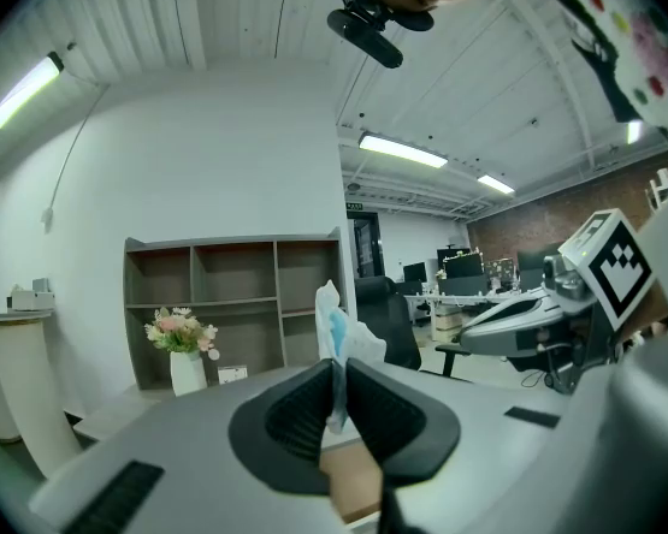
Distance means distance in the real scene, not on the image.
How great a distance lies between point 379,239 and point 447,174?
5.748 ft

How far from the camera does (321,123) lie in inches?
35.87

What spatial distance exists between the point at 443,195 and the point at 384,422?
4.062 meters

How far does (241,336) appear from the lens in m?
0.668

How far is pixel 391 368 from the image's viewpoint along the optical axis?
8.9cm

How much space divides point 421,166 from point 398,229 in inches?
58.38

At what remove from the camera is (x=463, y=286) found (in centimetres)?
197.8

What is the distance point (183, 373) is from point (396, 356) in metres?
1.088

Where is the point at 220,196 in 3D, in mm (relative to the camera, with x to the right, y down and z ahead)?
(-507, -317, 708)

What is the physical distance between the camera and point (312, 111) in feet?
2.973

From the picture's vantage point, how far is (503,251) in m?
3.318

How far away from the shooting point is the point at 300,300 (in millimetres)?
755

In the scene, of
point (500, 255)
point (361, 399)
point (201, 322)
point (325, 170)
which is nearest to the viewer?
point (361, 399)

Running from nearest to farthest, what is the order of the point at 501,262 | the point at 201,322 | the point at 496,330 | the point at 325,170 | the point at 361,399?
the point at 361,399, the point at 496,330, the point at 201,322, the point at 325,170, the point at 501,262

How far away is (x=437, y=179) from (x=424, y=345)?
283.2 centimetres

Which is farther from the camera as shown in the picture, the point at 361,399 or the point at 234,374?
the point at 234,374

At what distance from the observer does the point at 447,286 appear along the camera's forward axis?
2.266 m

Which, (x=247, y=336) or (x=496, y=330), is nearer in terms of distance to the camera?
(x=496, y=330)

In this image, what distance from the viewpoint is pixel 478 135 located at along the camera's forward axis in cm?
168.0

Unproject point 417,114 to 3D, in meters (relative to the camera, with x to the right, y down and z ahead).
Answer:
(0.921, -1.715, 1.569)

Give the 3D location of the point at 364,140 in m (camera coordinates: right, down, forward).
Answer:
(0.282, -1.209, 1.503)

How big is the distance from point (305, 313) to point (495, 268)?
221.4 cm
